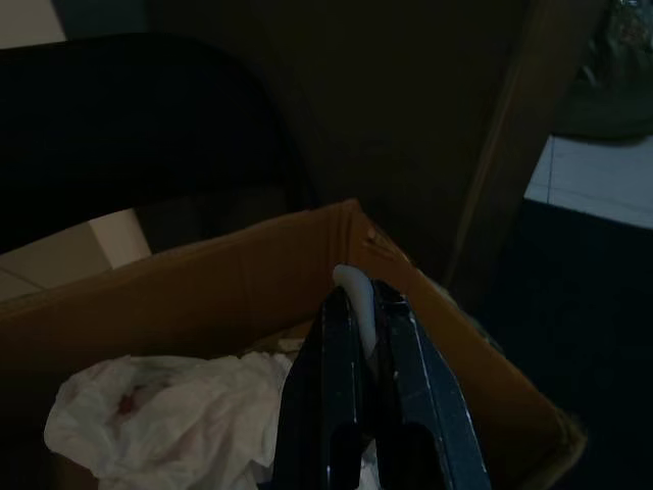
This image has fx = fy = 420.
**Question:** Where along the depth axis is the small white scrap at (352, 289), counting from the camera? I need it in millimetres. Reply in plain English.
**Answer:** Relative to the camera, the small white scrap at (352, 289) sits at a depth of 92 millimeters.

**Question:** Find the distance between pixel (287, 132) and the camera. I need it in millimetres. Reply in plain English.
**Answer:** By my estimate, pixel (287, 132) is 538 millimeters from the camera.

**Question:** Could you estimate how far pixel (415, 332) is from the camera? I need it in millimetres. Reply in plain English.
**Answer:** Pixel (415, 332) sits 82 millimeters from the camera.

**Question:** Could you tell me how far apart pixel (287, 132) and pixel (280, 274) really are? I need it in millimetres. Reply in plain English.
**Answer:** The actual distance between pixel (287, 132) and pixel (280, 274) is close to 188 millimeters.

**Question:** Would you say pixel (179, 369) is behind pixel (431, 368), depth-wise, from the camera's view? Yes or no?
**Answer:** Yes.

